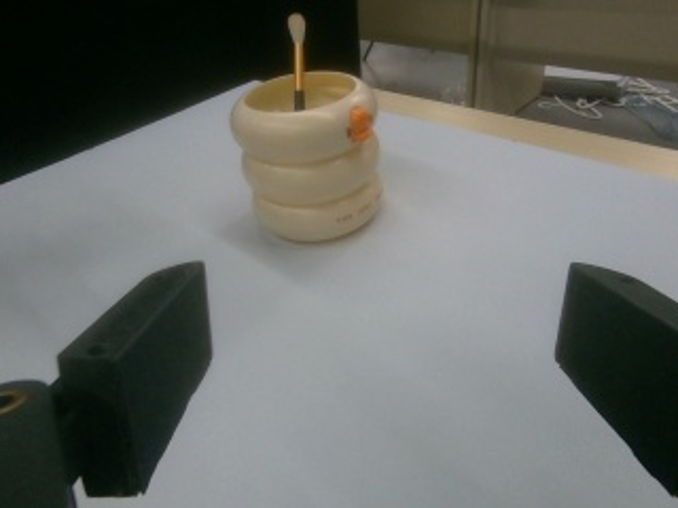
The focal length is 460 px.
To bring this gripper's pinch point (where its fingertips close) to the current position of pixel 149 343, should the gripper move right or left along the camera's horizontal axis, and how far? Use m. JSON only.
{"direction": "left", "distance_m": 0.038}

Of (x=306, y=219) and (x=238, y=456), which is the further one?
(x=306, y=219)

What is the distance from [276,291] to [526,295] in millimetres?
159

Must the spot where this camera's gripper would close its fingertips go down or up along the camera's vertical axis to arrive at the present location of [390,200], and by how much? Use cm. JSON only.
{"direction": "up", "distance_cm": 5.1}

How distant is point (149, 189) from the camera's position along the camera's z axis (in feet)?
1.43

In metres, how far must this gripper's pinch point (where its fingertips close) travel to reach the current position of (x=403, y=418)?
0.14

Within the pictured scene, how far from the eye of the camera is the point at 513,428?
0.708 ft

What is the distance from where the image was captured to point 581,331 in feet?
0.30

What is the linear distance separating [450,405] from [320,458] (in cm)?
6.8

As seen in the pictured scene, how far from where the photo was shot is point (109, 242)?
0.38 m

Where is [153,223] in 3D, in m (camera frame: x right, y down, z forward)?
(-0.157, -0.026, 0.390)

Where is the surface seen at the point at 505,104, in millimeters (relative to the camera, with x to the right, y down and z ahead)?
(721, -648, 1986)

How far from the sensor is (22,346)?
0.957 ft

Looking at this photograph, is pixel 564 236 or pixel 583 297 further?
pixel 564 236

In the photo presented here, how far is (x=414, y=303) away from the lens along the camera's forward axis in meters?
0.29

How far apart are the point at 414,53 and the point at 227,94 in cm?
252.2

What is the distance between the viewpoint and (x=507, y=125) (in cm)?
51.9

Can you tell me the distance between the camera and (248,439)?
0.23 m

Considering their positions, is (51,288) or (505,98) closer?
(51,288)

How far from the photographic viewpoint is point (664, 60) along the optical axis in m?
1.42

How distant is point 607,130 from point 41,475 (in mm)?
2259

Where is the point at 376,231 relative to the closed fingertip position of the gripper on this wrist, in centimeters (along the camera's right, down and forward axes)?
(1.9, -2.3, 23.7)

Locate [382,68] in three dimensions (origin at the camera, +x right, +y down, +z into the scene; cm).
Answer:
(26.0, -110.8, 274.2)

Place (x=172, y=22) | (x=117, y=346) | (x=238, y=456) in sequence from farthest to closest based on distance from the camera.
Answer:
(x=172, y=22) → (x=238, y=456) → (x=117, y=346)

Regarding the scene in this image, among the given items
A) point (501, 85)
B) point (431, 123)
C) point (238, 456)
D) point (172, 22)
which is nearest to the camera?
point (238, 456)

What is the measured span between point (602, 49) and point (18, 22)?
160.6cm

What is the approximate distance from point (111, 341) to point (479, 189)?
354mm
